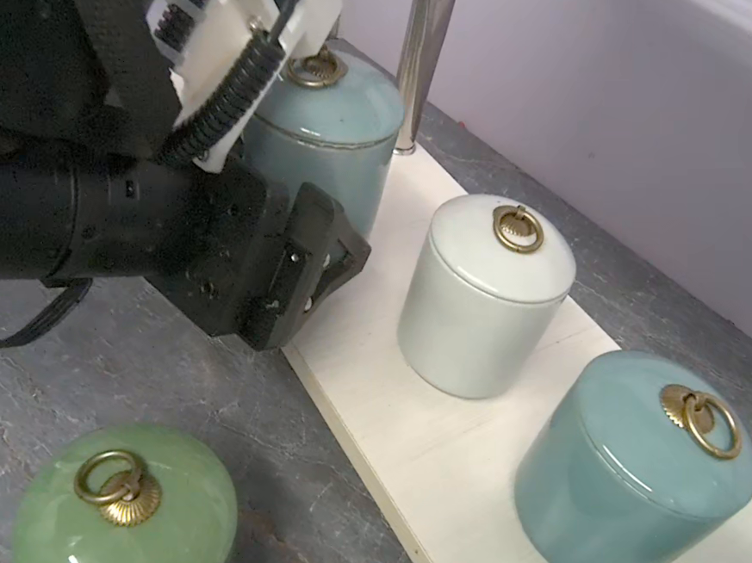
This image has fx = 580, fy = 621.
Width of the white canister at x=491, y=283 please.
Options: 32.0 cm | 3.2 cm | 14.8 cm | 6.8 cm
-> 6.8 cm
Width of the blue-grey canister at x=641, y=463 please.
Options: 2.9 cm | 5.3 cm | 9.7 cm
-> 9.7 cm
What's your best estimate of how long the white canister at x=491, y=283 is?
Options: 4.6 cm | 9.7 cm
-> 9.7 cm
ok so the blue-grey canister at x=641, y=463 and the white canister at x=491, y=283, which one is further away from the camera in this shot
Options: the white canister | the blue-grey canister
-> the white canister
